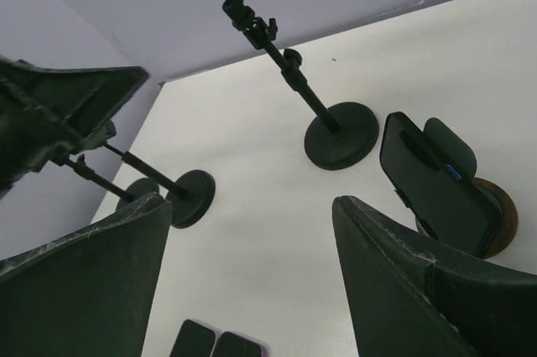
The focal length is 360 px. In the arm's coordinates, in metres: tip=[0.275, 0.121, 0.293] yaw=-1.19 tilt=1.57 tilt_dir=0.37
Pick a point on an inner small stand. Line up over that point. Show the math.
Inner small stand: pixel (344, 128)
Where the gripper would land: (429, 341)
Offset right in the picture ≈ -0.031 m
Offset up in the picture ≈ 0.277 m
Picture right, in the arm's axes = (cos(yaw), sin(yaw)) = (cos(-1.19), sin(-1.19)) = (0.372, -0.928)
Picture up, in the arm's axes = (-sin(yaw), cos(yaw)) = (0.928, 0.372)
Move = offset right × picture right + offset up × picture up = -0.031 × (0.372, -0.928) + 0.277 × (0.928, 0.372) = (0.246, 0.132) m
Target = tip + move = (0.275, 0.121) + (0.246, 0.132) = (0.521, 0.253) m
Distance to move = √(0.246² + 0.132²) = 0.279 m
Lined up to begin with (within 0.02 m)? 0.279 ≥ 0.02, so no
